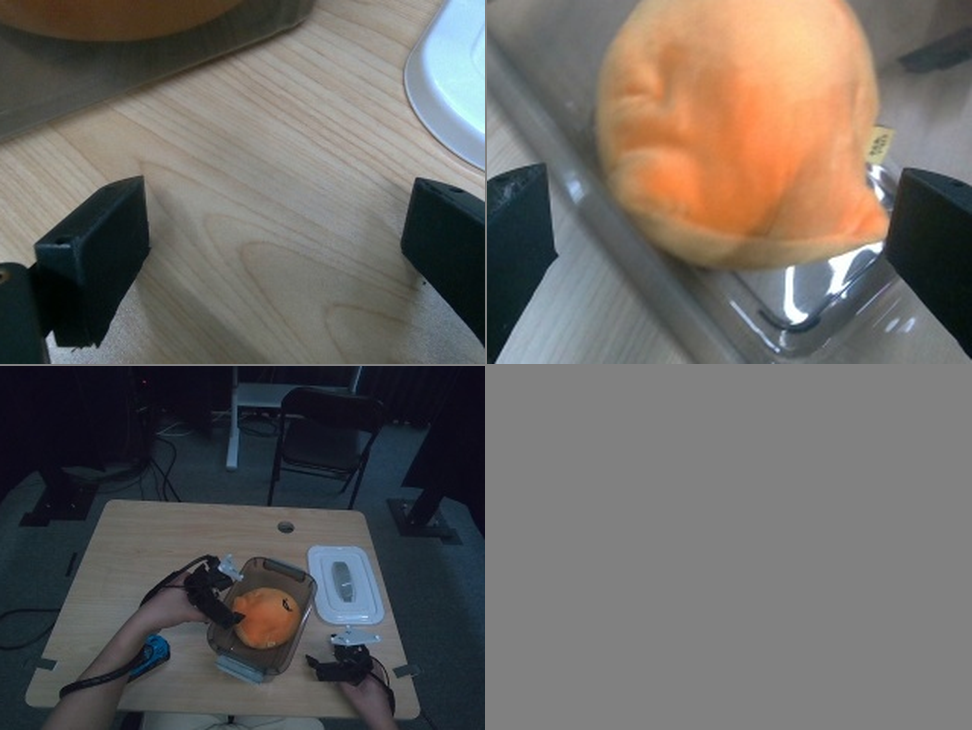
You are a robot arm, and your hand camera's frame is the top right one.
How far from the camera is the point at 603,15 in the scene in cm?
26.2

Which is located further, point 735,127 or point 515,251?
point 735,127

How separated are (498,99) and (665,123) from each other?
163 mm

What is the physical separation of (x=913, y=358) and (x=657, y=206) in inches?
6.88

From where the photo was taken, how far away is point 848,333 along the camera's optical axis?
0.752 ft

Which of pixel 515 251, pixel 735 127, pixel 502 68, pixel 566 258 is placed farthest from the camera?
pixel 502 68

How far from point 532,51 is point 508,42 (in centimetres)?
1.9

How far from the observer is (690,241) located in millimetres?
142

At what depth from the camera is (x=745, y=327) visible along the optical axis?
0.224 metres

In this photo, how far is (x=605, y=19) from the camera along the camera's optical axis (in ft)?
0.859

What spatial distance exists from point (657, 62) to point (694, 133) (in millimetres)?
30

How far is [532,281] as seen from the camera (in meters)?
0.087

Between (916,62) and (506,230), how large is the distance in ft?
0.850

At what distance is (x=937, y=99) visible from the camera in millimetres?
268

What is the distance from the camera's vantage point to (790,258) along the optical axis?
14.9cm

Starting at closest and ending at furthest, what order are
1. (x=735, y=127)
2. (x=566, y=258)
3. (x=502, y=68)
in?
(x=735, y=127) < (x=566, y=258) < (x=502, y=68)

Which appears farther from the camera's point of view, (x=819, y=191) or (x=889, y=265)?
(x=889, y=265)

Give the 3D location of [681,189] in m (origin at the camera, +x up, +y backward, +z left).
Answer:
(-0.003, -0.139, 0.017)

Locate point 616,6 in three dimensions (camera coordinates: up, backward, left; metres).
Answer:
(0.119, -0.265, 0.077)

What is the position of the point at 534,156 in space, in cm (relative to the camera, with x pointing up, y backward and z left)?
(1.6, -23.5, 11.9)

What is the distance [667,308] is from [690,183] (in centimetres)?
11.1

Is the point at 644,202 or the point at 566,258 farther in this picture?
the point at 566,258

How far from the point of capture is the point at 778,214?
5.52 inches
